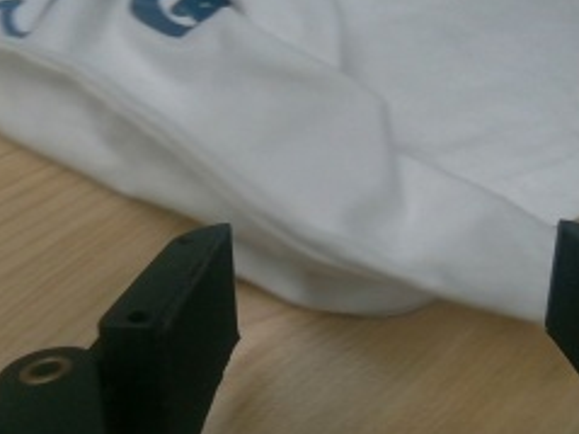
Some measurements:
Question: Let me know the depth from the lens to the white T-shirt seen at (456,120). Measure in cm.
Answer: 16.7 centimeters

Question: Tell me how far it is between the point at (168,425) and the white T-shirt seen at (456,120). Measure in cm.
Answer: 13.3 centimeters

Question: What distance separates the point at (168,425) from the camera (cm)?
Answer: 7.2 centimeters

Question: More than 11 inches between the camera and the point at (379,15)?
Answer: No

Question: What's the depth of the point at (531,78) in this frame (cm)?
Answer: 17.6 centimeters

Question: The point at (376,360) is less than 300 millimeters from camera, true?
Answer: Yes

